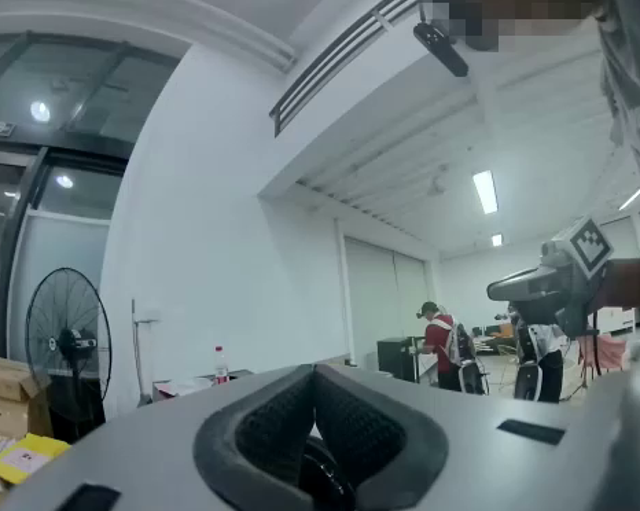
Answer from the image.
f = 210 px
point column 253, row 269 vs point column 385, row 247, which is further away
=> Point column 385, row 247, I'd say.
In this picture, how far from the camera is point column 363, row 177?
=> 2.26m or so.
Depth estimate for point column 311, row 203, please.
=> 2.37m, roughly.
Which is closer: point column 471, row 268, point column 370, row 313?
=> Point column 370, row 313 is the nearer one.
